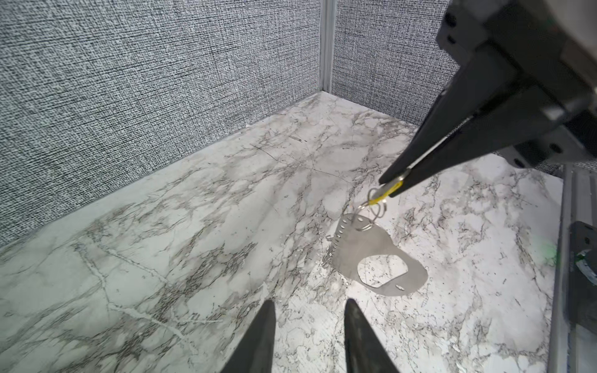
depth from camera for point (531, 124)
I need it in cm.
9.3 centimetres
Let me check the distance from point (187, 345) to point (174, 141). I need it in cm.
44.4 centimetres
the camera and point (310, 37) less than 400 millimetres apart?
no
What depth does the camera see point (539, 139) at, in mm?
122 millimetres
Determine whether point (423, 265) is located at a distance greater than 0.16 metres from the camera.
yes
